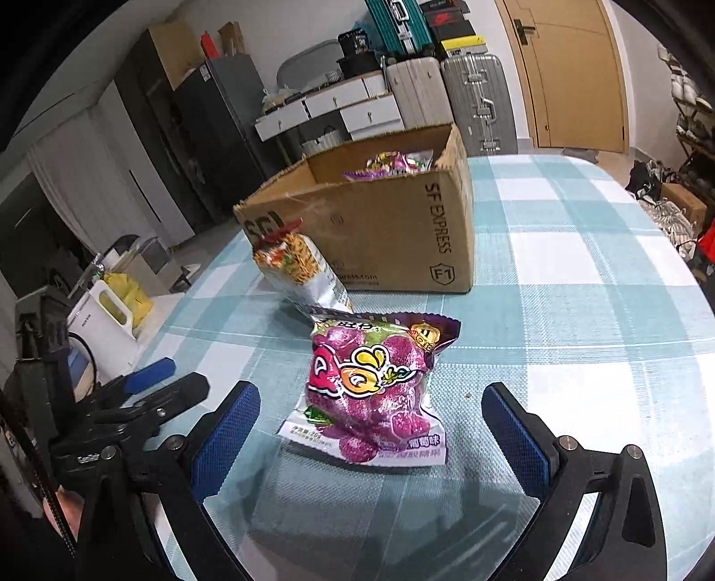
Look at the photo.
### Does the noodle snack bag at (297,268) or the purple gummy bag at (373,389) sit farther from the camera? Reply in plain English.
The more distant is the noodle snack bag.

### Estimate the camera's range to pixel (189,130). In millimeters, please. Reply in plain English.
The camera is 1721 mm from pixel (189,130).

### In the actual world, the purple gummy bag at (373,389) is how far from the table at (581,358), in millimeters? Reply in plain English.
Somewhere around 147 mm.

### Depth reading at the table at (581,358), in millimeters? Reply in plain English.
Estimated at 149 mm.

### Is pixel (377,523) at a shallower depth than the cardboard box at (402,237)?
yes

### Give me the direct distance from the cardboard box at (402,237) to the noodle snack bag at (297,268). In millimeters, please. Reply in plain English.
roughly 80 mm

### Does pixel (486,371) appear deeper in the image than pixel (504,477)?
yes

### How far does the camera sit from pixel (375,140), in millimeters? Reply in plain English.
Its depth is about 297 mm.

